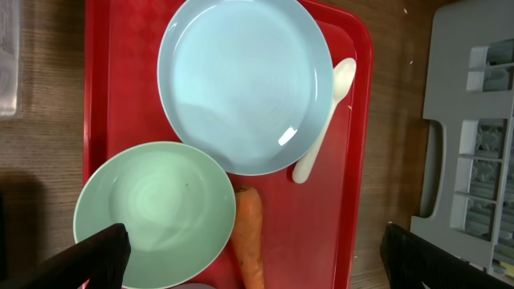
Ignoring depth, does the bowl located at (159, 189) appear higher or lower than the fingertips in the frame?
Higher.
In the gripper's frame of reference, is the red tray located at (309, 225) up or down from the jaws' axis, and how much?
159 mm down.
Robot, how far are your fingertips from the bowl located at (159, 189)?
About 173 mm.
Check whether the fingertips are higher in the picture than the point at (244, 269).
Yes.
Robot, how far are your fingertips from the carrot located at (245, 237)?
About 164 mm.
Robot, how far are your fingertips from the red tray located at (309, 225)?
About 247 mm.
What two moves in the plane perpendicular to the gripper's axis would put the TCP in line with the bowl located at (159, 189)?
91 mm left, then 72 mm down.
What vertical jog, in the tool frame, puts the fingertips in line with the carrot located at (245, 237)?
117 mm down.
